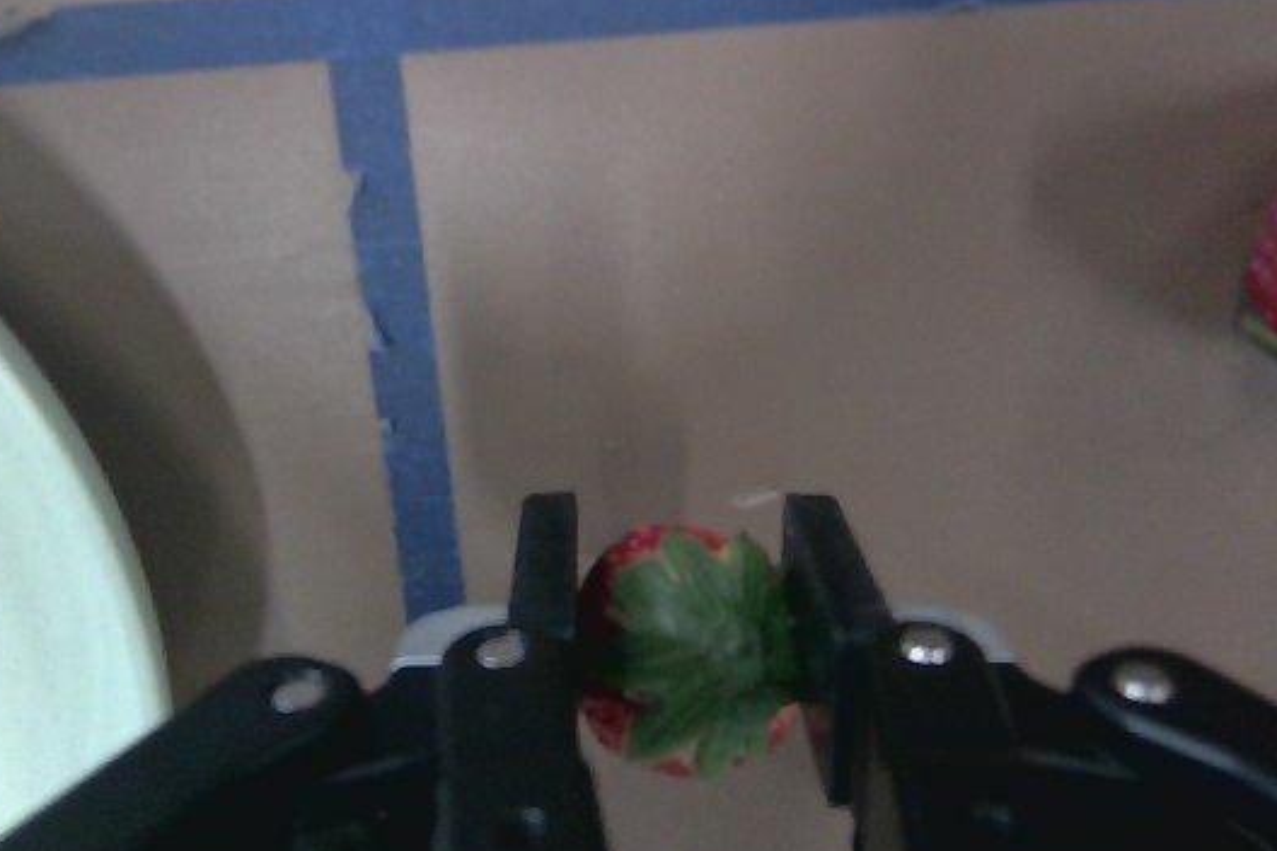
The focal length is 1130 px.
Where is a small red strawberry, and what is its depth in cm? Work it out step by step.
Location: (680, 653)
Endpoints: (689, 528), (689, 774)
Apparent span = 774 - 528 = 246 px
Real span ≈ 3.0 cm
Depth = focal length · real span / apparent span = 1130 · 3.0 / 246 = 13.8 cm
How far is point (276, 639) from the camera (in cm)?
21.7
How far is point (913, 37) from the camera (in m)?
0.18
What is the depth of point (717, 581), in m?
0.14
